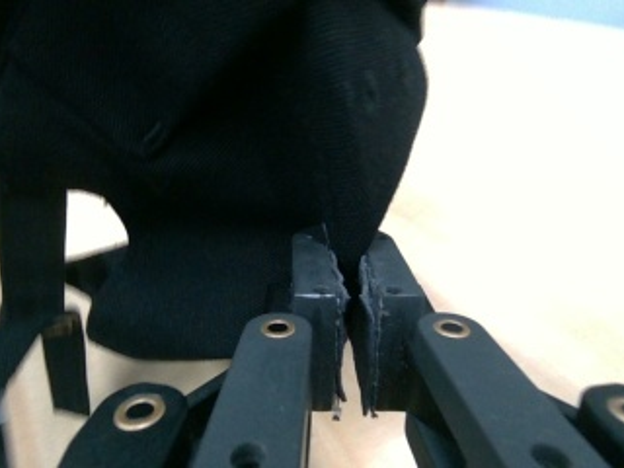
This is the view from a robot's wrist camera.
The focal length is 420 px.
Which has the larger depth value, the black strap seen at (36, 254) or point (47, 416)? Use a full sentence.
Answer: Between the black strap seen at (36, 254) and point (47, 416), the greater distance from the camera belongs to point (47, 416).
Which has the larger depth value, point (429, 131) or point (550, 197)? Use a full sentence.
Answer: Between point (429, 131) and point (550, 197), the greater distance from the camera belongs to point (429, 131).
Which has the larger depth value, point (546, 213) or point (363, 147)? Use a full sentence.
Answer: Between point (546, 213) and point (363, 147), the greater distance from the camera belongs to point (546, 213).
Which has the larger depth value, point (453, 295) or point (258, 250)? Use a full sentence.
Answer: Between point (453, 295) and point (258, 250), the greater distance from the camera belongs to point (453, 295).
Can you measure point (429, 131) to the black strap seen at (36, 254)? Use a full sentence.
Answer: As the crow flies, point (429, 131) to the black strap seen at (36, 254) is 0.288 m.
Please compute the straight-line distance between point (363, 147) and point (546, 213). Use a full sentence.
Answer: Measured point to point, point (363, 147) and point (546, 213) are 0.207 m apart.
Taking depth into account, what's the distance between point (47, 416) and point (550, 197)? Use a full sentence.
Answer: Point (47, 416) and point (550, 197) are 0.301 m apart.
